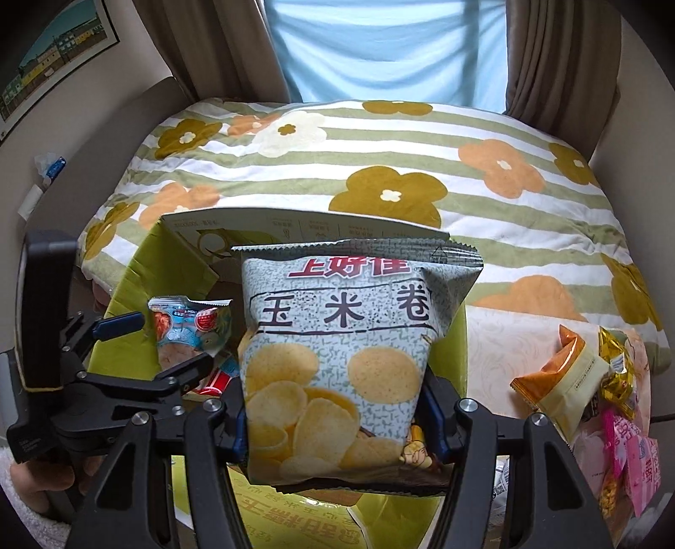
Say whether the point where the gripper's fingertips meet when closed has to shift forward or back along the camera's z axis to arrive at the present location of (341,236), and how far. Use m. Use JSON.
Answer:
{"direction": "forward", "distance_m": 0.072}

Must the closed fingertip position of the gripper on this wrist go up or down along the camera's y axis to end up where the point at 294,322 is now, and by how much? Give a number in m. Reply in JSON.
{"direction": "up", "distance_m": 0.025}

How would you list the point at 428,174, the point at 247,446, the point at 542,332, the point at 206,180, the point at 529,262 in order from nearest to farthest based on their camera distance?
the point at 247,446
the point at 542,332
the point at 529,262
the point at 428,174
the point at 206,180

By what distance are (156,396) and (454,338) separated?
6.82 inches

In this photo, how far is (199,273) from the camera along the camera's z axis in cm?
30.2

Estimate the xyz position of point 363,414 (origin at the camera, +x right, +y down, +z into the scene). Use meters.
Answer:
(0.008, 0.038, 0.071)

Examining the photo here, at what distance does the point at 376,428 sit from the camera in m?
0.07

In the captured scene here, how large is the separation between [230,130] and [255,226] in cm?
90.7

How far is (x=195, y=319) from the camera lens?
0.21 m

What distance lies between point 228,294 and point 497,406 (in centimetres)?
33.1

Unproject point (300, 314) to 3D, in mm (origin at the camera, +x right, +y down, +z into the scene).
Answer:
(-13, 9, 87)

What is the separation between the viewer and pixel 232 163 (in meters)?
0.74

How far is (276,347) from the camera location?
0.08 m

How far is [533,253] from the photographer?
0.46 meters

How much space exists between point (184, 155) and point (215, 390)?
0.90 metres

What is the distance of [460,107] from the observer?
0.70 meters

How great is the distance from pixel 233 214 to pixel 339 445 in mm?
207

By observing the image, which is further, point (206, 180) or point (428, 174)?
point (206, 180)

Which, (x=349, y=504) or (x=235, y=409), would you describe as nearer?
(x=235, y=409)

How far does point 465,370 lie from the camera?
0.12 metres

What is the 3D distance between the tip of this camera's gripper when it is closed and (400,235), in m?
0.10

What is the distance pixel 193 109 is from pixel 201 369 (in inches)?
49.84

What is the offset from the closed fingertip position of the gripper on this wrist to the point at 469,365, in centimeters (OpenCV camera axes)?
(13.2, 4.1, 10.1)

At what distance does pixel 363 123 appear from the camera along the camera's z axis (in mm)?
733

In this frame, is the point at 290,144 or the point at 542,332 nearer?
the point at 542,332

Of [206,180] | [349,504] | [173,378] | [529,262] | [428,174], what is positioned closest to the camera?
[173,378]

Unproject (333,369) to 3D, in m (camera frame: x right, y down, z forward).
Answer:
(-0.001, 0.025, 0.077)
